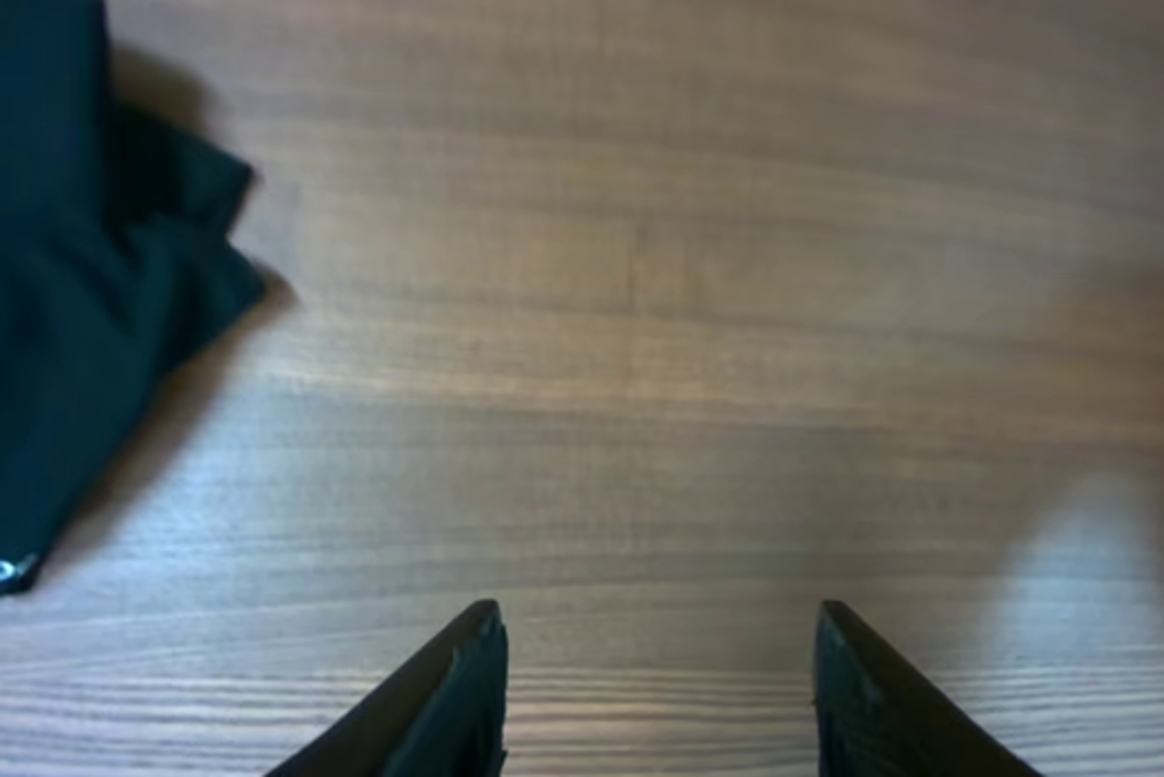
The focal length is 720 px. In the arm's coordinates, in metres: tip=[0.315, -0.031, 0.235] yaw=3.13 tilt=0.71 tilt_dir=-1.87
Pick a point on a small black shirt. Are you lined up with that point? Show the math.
Small black shirt: pixel (60, 293)
Spot straight below the gripper: (533, 567)
Error right in the image: about -0.184 m
Error up in the image: about 0.100 m
Image right, in the arm's axes = (cos(yaw), sin(yaw)) = (cos(3.13), sin(3.13)) = (-1.000, 0.012)
Image up, in the arm's axes = (-sin(yaw), cos(yaw)) = (-0.012, -1.000)
Move = error right * image right + error up * image up = -0.184 * (-1.000, 0.012) + 0.100 * (-0.012, -1.000) = (0.183, -0.102) m
New position = tip + move = (0.315, -0.031) + (0.183, -0.102) = (0.498, -0.133) m
Length of the move = sqrt(0.183^2 + (-0.102)^2) = 0.210 m
Lined up (within 0.02 m)? 0.210 >= 0.02, so no
